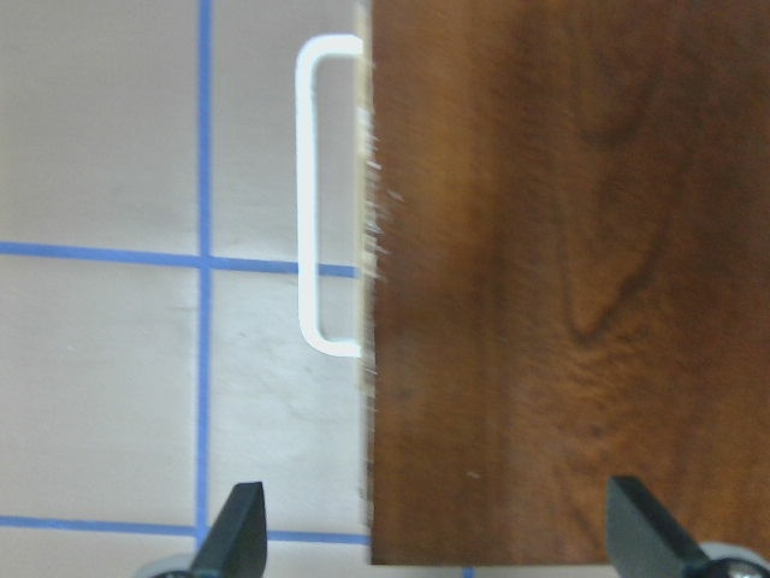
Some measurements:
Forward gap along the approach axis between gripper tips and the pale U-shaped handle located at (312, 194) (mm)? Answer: The approach depth from the fingertips to the pale U-shaped handle located at (312, 194) is about 309 millimeters.
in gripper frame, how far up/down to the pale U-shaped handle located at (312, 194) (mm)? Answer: The up/down offset of the pale U-shaped handle located at (312, 194) from the tool axis, in the end effector's frame, is 102 millimeters up.
